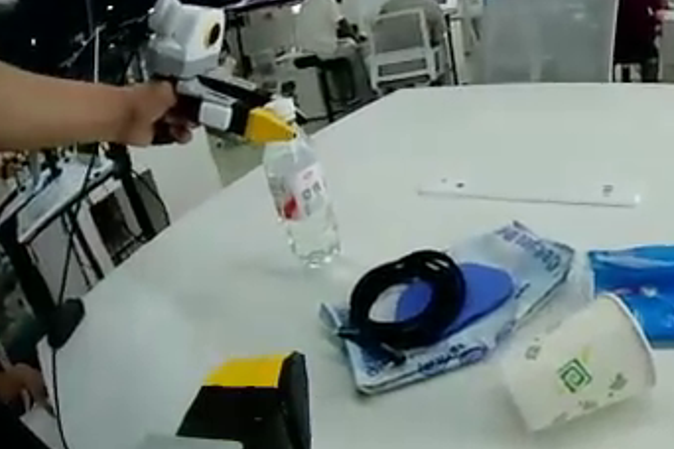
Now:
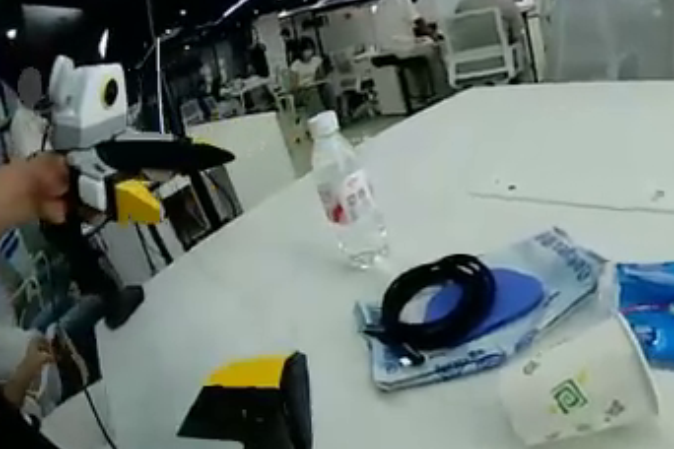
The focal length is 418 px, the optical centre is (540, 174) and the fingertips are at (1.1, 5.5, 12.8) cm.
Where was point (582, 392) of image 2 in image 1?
[587, 370]
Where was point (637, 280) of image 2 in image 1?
[609, 266]
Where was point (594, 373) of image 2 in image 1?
[596, 350]
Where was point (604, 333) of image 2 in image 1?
[599, 313]
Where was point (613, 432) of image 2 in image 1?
[610, 408]
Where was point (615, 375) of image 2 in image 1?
[617, 350]
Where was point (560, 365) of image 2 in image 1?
[563, 346]
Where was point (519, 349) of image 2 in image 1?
[500, 340]
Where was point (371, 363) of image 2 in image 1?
[350, 366]
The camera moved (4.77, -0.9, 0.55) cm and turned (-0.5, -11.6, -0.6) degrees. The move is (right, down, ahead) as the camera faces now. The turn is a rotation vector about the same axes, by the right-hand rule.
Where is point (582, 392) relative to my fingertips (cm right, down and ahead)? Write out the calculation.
Match in image 1: (587, 370)
Lens distortion: significant, but it mostly cancels in the depth
Corrected for the turn = (587, 370) rotated by (0.5, 11.6, 0.6) degrees = (673, 375)
Parallax in x = 673 - 582 = 91 px
Pixels from centre = 673 - 540 = 133 px
Depth = (focal length × move right - pixels from centre × move ahead) / parallax = (418 × 4.77 - 133 × 0.55) / 91 = (1993.86 - 73.15) / 91 = 1920.71 / 91 = 21.1 cm
Right of the camera ≈ 2.4 cm
Down from the camera ≈ 12.3 cm
Offset = (right, down, depth) - fingertips = (2.4, 12.3, 21.1) - (1.1, 5.5, 12.8) = (1.3, 6.8, 8.3) cm
Between the fingers? no
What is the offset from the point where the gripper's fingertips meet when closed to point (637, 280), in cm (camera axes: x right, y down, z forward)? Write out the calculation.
Match in image 1: (609, 266)
Lens distortion: small
Corrected for the turn = (609, 266) rotated by (0.5, 11.6, 0.6) degrees = (699, 268)
Parallax in x = 699 - 637 = 62 px
Pixels from centre = 699 - 540 = 159 px
Depth = (focal length × move right - pixels from centre × move ahead) / parallax = (418 × 4.77 - 159 × 0.55) / 62 = (1993.86 - 87.45) / 62 = 1906.41 / 62 = 30.7 cm
Right of the camera ≈ 7.4 cm
Down from the camera ≈ 8.1 cm
Offset = (right, down, depth) - fingertips = (7.4, 8.1, 30.7) - (1.1, 5.5, 12.8) = (6.3, 2.6, 17.9) cm
Between the fingers? no
